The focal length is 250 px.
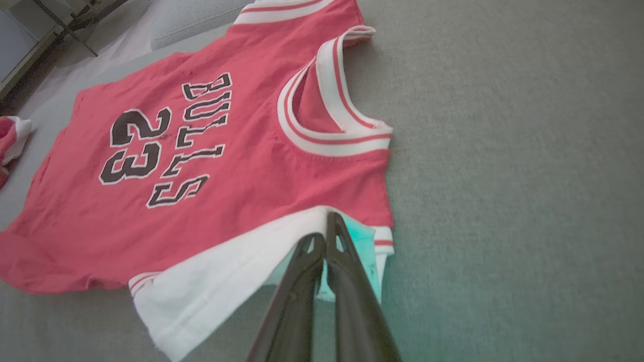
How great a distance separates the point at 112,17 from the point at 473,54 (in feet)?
9.716

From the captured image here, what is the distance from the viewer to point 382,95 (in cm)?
20.5

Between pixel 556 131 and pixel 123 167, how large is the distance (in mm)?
370

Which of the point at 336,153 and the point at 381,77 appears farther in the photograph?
the point at 381,77

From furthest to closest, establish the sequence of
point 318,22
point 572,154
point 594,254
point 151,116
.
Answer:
point 151,116
point 318,22
point 572,154
point 594,254

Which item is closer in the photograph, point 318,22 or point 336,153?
point 336,153

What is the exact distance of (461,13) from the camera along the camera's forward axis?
0.753 feet

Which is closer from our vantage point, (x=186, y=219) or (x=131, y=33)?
(x=186, y=219)

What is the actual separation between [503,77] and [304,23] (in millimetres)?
190

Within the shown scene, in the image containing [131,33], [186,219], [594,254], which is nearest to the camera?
[594,254]

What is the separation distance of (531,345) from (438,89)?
179 mm

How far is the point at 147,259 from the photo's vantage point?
193 mm

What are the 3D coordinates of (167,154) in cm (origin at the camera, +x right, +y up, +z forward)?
(-15.0, 4.5, 23.8)

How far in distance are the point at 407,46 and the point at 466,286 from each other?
0.683 ft

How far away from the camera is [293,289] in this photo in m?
0.071

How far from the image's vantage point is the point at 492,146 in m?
0.166

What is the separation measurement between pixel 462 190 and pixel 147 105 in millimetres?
329

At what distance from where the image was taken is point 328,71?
193mm

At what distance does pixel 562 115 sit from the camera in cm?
16.2

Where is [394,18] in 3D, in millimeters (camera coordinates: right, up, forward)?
(74, 187, 249)

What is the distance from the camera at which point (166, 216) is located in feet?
0.677

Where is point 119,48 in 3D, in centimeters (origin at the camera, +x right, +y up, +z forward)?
(-132.2, 100.3, 155.3)

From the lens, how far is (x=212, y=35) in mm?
357
